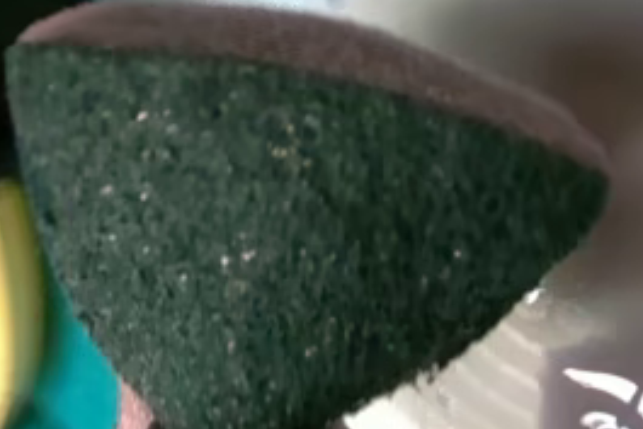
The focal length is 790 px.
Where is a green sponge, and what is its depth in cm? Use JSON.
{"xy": [311, 197], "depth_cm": 7.4}
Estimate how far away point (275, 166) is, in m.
0.075
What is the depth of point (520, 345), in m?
0.128
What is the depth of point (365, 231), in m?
0.075
